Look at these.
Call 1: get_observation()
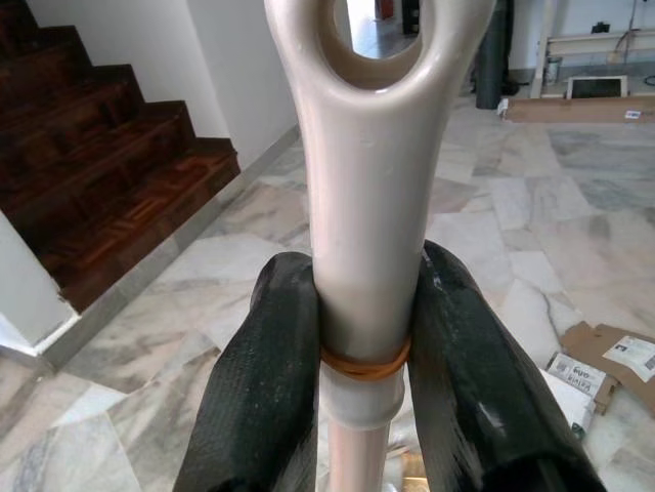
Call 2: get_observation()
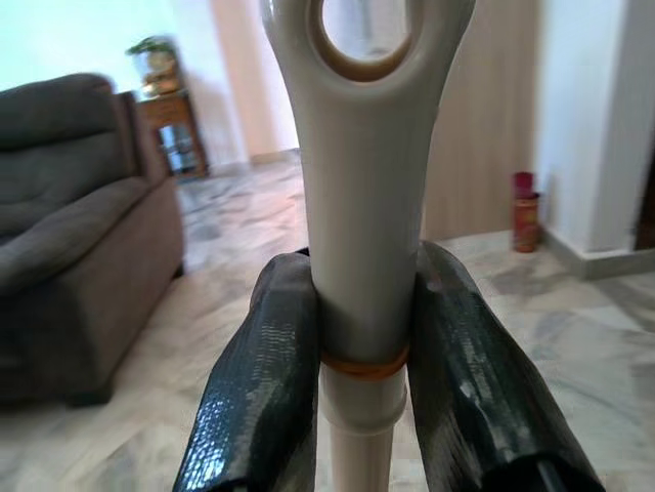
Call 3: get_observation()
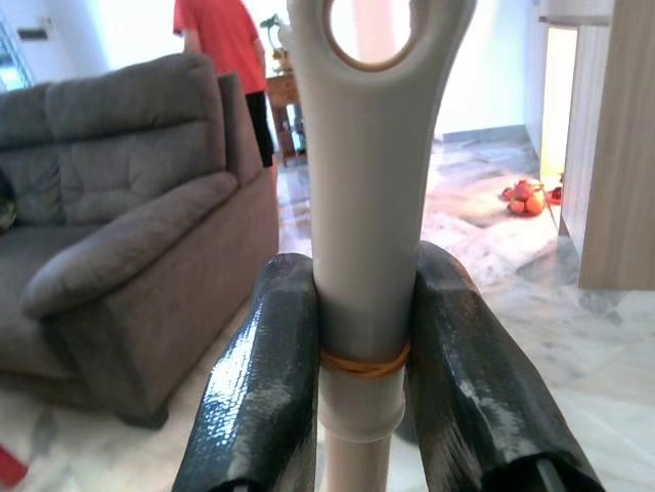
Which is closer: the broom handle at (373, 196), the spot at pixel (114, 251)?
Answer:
The broom handle at (373, 196).
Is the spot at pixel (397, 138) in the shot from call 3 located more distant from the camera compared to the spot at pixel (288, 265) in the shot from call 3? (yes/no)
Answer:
no
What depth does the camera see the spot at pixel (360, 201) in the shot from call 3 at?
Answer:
Depth: 6.7 cm.
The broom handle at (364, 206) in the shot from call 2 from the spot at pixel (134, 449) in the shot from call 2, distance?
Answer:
I get 125.2 cm.
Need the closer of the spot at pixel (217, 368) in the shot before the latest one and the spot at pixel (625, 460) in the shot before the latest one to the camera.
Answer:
The spot at pixel (217, 368) in the shot before the latest one is nearer.
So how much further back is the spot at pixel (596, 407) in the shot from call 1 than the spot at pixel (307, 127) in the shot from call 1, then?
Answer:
77.8 cm more distance.
